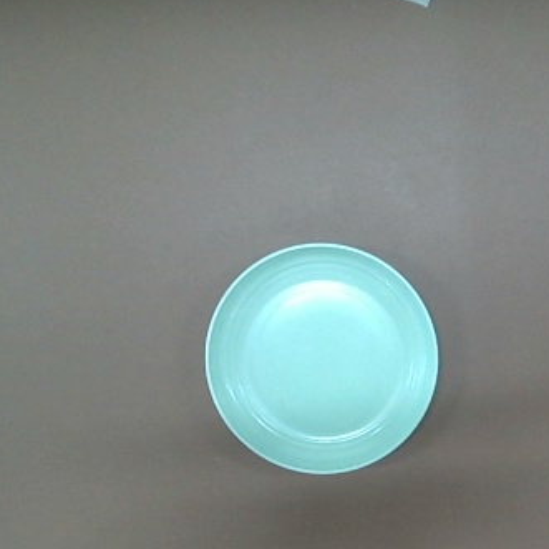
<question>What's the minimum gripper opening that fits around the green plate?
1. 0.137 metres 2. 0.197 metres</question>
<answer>2</answer>
